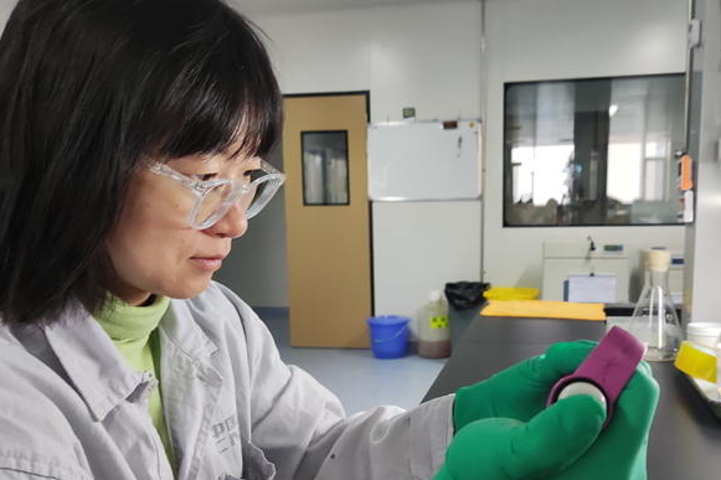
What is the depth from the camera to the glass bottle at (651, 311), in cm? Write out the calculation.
Edge pixels: (644, 251), (660, 360)
True span across the view ≈ 24.2 cm
Apparent span = sqrt((660 - 644)^2 + (360 - 251)^2) = 110 px
Focal length ≈ 640 px
Depth = focal length * true span / apparent span = 640 * 24.2 / 110 = 140.8 cm
